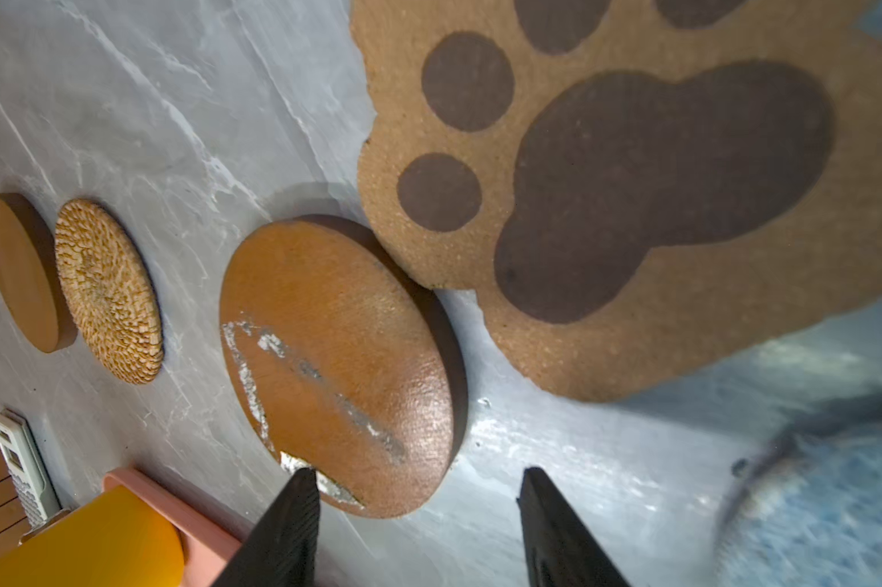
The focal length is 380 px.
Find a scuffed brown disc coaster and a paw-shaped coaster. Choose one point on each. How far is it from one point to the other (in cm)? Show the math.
Scuffed brown disc coaster: pixel (342, 352), depth ≈ 13.1 cm
Paw-shaped coaster: pixel (662, 174), depth ≈ 7.9 cm
Offset in the image plane ≈ 8.9 cm
Depth offset = 13.1 - 7.9 = 5.2 cm
Total distance = √(offset in the image plane² + depth offset²) = √(8.9² + 5.2²) = 10.3 cm
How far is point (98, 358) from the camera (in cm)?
25.3
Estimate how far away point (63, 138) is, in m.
0.21
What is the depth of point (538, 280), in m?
0.10
